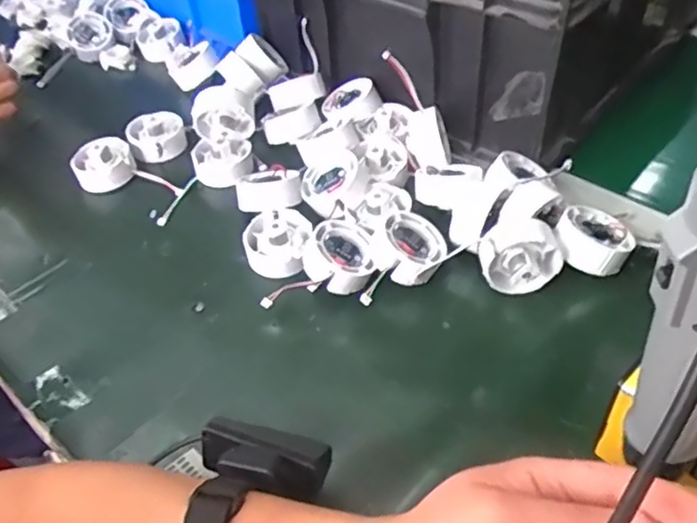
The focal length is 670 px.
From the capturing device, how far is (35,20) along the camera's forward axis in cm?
89.9

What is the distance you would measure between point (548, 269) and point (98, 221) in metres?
0.390

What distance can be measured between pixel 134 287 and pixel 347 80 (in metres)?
0.290

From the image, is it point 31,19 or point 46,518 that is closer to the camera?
point 46,518

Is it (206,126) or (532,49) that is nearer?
(532,49)

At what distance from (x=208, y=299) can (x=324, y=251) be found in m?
0.104

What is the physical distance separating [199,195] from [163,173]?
3.19 inches

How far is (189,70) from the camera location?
28.46 inches

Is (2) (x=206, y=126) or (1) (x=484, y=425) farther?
(2) (x=206, y=126)

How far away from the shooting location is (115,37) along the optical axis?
0.805m

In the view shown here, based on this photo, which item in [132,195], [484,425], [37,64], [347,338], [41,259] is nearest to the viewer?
[484,425]

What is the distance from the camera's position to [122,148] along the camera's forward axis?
24.60 inches

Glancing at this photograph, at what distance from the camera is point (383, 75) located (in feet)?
2.205

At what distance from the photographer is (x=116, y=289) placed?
52.7 cm

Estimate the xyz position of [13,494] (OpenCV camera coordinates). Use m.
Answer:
(-0.170, 0.119, 0.332)

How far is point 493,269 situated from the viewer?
19.19 inches

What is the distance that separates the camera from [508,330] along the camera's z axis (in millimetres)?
454

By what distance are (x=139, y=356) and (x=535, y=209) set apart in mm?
309

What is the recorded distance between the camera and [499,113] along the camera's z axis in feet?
1.867

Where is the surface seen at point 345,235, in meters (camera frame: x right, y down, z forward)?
(-0.002, -0.020, 0.509)

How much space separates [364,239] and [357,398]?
0.129 meters

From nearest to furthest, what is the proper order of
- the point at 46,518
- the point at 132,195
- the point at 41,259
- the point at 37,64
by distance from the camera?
the point at 46,518 → the point at 41,259 → the point at 132,195 → the point at 37,64

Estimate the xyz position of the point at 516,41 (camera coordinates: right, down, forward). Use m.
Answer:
(0.127, -0.167, 0.511)
